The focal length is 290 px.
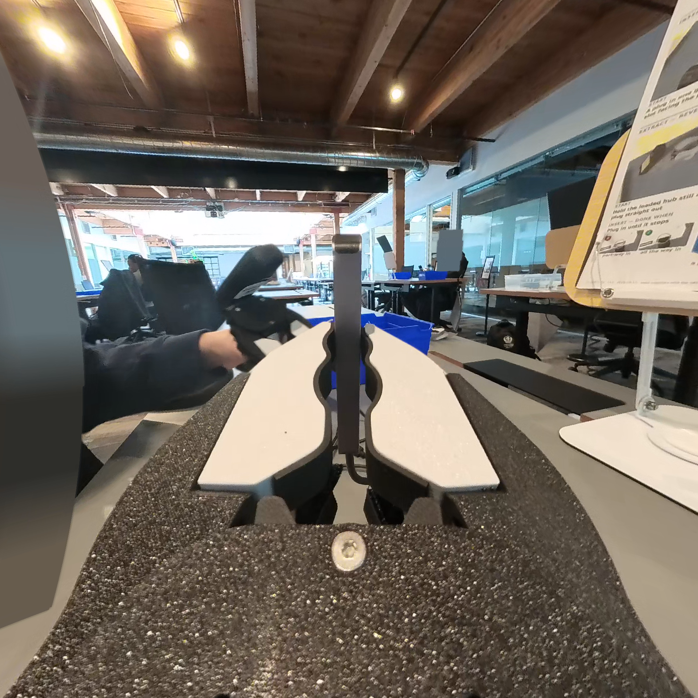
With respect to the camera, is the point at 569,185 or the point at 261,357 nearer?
the point at 261,357

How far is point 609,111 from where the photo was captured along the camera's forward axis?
3.227 metres

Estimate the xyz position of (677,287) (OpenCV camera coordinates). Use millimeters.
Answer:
(339, -64, 303)

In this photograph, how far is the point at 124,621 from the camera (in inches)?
1.61

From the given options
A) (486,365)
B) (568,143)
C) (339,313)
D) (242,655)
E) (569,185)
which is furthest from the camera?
(568,143)

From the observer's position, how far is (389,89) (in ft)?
13.639

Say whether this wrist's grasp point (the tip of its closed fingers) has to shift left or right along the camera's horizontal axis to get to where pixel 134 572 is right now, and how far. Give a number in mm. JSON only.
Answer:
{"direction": "left", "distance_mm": 36}

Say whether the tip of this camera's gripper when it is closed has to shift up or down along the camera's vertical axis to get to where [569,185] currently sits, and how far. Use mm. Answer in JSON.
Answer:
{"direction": "up", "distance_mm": 896}

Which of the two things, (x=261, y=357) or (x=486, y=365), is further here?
(x=486, y=365)

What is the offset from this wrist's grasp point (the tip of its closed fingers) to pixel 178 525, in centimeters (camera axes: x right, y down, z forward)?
(-3.2, 4.3, -8.7)

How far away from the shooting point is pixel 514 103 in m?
4.225

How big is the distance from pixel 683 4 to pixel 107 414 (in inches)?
35.00

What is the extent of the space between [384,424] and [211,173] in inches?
229.20

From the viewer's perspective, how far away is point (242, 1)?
237.4cm

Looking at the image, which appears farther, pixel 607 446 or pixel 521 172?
pixel 521 172

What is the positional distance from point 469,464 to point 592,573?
0.025 metres

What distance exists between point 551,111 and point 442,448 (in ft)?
18.194

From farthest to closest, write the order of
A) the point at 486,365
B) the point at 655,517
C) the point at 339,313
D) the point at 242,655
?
the point at 486,365, the point at 655,517, the point at 339,313, the point at 242,655

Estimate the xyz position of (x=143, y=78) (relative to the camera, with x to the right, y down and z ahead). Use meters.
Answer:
(-2.300, -3.033, 3.282)

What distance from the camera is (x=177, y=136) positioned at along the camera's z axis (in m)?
4.062

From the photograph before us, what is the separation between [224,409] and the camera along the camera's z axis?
8.1 centimetres

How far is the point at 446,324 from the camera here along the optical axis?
13.332 ft

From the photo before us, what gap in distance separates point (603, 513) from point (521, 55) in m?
5.392

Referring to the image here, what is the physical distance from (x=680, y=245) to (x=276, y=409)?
44.7 cm

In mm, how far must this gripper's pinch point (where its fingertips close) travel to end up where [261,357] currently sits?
210

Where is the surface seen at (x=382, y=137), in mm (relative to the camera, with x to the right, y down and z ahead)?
(565, -3596, 4973)

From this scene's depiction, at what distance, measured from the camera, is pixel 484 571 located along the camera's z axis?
4.6 centimetres
